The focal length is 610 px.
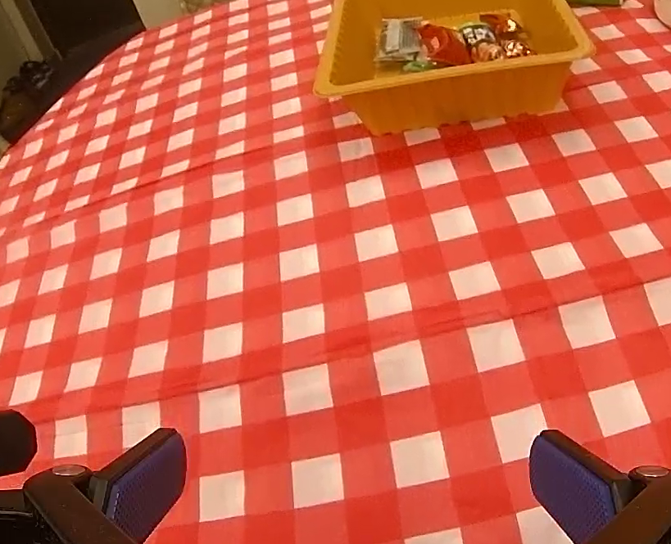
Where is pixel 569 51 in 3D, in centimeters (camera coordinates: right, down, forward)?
(17.2, -16.5, 41.0)

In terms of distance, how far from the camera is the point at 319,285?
0.410m

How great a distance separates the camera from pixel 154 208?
1.695 ft

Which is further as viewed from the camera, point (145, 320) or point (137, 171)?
point (137, 171)

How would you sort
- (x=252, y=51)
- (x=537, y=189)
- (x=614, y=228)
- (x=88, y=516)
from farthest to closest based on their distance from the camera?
(x=252, y=51) > (x=537, y=189) > (x=614, y=228) > (x=88, y=516)

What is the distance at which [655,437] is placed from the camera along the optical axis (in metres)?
0.275

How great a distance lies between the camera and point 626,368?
0.307m

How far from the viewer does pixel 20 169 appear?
2.194 feet

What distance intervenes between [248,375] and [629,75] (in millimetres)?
410

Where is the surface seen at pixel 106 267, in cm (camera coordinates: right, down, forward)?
(-19.0, -0.5, 48.5)

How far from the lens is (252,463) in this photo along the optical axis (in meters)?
0.330

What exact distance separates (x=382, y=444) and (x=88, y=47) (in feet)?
11.104

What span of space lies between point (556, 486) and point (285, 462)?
0.755 feet

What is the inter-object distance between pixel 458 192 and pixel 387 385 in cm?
16.6

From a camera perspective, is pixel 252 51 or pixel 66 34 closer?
pixel 252 51

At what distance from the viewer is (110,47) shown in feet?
9.783

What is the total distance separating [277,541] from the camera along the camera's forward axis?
294mm
